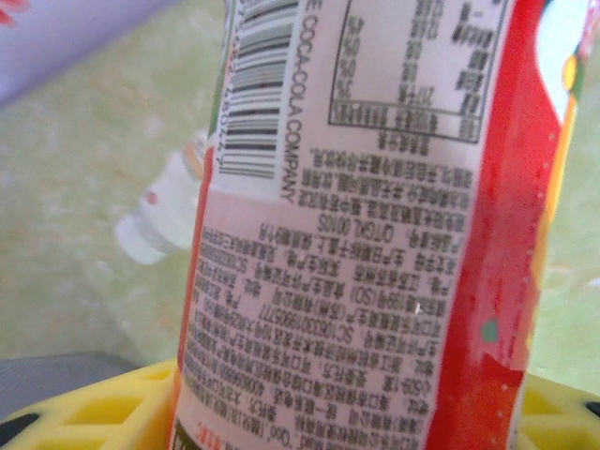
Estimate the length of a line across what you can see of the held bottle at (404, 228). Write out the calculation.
True size ≈ 5.4 cm
Endpoints: (199, 199), (545, 248)
Apparent size = √((545 − 199)² + (248 − 199)²) = 349 px
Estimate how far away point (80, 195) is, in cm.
33.9
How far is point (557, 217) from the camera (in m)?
0.22
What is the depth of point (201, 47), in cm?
33.2
